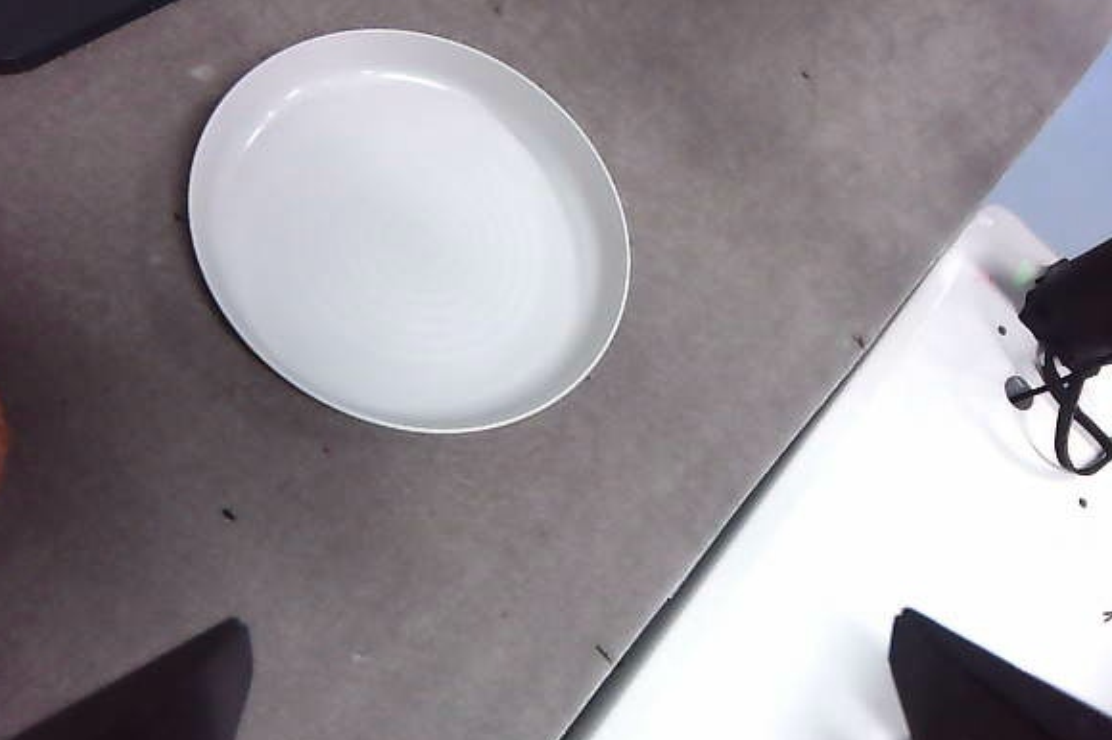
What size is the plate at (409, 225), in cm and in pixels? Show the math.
True span ≈ 18.6 cm
Opposite edges: (250, 71), (568, 390)
Span in pixels = √((568 - 250)² + (390 - 71)²) = 450 px
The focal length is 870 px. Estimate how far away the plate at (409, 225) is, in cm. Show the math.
Distance = focal length × true span / span in pixels = 870 × 18.6 / 450 = 36.0 cm
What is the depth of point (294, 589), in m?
0.33
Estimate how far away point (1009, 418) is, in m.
0.48
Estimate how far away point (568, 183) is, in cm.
41.6
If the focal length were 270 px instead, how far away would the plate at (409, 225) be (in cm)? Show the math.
Distance = focal length × true span / span in pixels = 270 × 18.6 / 450 = 11.2 cm
